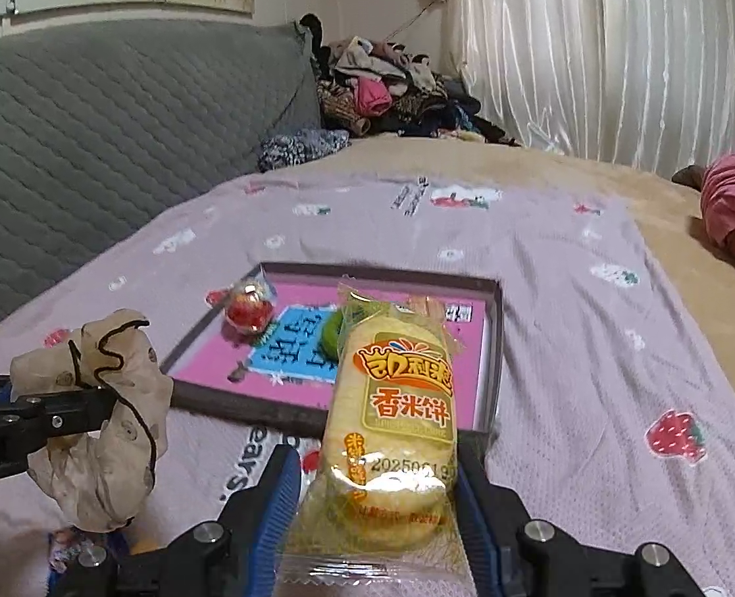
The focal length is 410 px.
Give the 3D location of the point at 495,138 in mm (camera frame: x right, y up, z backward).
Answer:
(675, 875, -1978)

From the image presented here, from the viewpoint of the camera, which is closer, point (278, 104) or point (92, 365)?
point (92, 365)

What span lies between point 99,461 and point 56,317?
0.51 meters

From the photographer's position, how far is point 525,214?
699mm

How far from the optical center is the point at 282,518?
0.09 m

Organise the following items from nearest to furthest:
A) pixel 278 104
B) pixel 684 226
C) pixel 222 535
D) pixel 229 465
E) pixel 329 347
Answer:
pixel 222 535 < pixel 229 465 < pixel 329 347 < pixel 684 226 < pixel 278 104

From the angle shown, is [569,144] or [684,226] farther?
[569,144]

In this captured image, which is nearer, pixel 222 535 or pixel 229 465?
pixel 222 535

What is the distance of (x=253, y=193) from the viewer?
88.5 cm

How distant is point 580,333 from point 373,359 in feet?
1.15

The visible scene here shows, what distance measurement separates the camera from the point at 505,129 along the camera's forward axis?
2.19 meters

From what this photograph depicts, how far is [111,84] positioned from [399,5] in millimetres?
2182

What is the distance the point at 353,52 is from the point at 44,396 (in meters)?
2.13

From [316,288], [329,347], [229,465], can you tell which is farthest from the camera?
[316,288]

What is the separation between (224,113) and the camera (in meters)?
1.12

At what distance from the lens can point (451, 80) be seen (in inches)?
87.06

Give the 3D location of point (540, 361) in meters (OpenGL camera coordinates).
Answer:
(0.167, -0.057, -0.361)

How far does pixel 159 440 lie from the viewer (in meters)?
0.15

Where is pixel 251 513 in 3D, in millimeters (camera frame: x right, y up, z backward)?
(-26, -46, -76)

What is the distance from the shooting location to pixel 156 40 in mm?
851

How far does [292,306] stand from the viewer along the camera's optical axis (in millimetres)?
478

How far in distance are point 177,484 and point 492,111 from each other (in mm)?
2499

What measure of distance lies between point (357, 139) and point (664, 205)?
1.23m
